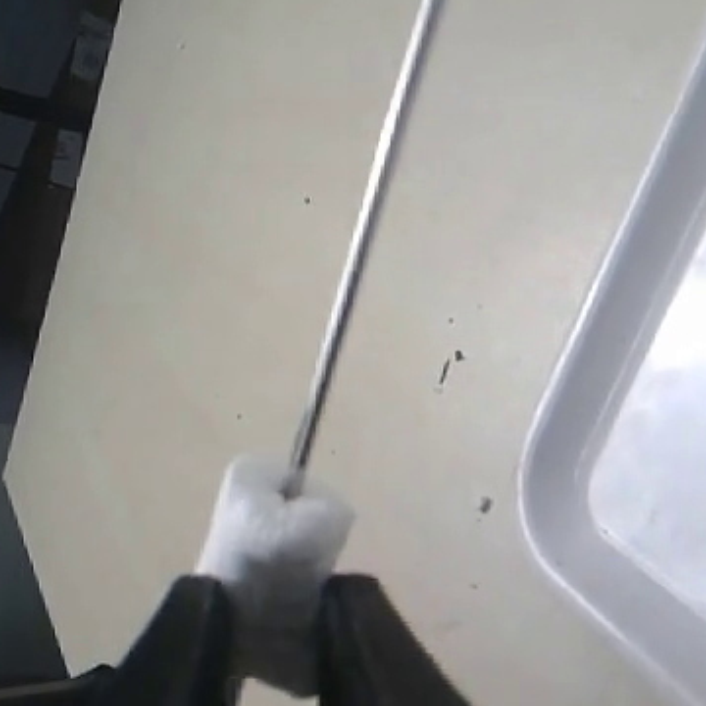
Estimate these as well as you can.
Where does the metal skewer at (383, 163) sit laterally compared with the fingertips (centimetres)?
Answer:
Right: 4.2 cm
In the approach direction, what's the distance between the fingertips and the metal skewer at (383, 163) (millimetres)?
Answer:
About 274 mm
